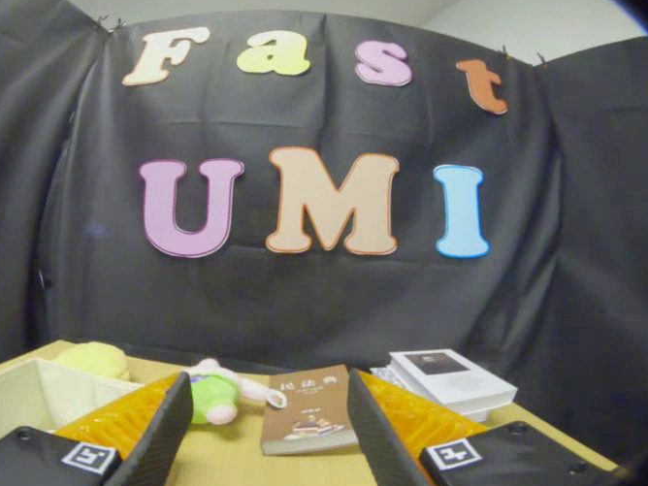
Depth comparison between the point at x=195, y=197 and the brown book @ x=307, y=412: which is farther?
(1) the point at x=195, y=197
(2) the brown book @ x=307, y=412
(1) the point at x=195, y=197

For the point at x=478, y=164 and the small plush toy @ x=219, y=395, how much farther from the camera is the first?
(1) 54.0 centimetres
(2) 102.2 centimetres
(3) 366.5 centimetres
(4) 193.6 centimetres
(1) 54.0 centimetres

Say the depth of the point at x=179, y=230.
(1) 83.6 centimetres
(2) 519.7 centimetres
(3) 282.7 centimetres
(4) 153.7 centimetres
(1) 83.6 centimetres

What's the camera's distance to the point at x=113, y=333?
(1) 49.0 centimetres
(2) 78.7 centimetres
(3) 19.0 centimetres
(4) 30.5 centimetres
(2) 78.7 centimetres

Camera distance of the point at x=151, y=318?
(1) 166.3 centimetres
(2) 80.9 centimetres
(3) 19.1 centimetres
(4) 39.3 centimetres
(2) 80.9 centimetres

